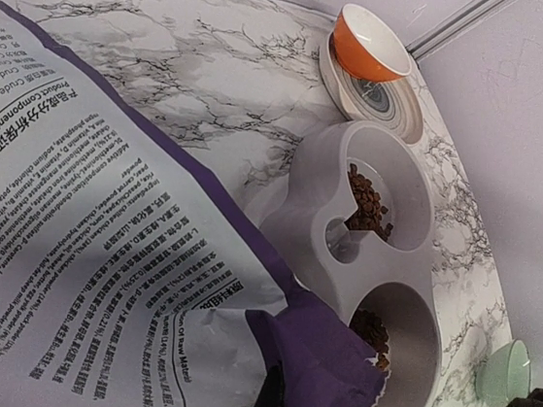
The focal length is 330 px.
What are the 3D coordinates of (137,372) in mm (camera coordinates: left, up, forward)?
(44, -55, 92)

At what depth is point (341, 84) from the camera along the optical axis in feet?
1.103

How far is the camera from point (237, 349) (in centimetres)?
10.3

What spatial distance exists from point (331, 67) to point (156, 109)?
0.670 ft

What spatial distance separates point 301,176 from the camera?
0.910 feet

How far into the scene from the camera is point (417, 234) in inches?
11.86

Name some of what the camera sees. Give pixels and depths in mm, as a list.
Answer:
- grey feeder (395, 261): 253 mm

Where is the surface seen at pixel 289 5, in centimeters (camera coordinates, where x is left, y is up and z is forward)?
(-2.3, 27.5, 39.8)

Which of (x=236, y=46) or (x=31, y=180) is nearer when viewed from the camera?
(x=31, y=180)

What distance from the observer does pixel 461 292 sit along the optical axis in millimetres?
392

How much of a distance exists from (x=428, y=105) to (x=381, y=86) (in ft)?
0.564

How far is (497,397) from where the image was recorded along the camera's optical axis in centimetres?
29.8

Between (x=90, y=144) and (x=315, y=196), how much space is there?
171mm

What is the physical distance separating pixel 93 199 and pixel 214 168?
143 millimetres

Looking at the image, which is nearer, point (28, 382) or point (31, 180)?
point (28, 382)

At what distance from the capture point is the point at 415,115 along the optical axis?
0.439 m

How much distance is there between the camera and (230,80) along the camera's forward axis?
0.292 meters

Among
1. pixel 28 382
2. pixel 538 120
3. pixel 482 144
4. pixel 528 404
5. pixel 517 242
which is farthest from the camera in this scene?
pixel 482 144
